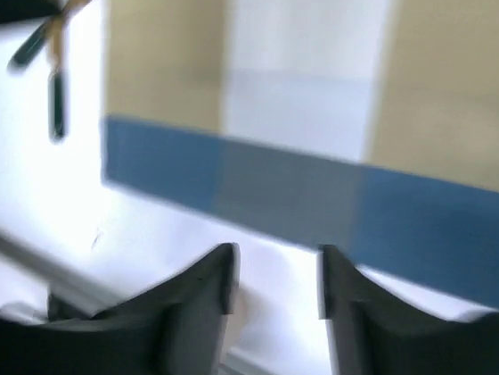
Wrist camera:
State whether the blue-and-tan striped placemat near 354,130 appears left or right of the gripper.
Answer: Right.
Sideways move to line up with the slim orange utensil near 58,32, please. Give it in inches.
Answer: Left 10.3 in.
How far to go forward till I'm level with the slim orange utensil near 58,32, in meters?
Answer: 0.322 m.
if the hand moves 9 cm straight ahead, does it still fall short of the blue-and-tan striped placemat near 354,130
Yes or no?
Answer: Yes.
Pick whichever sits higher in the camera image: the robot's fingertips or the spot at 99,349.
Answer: The robot's fingertips.
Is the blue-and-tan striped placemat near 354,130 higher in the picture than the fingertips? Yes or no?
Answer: Yes.
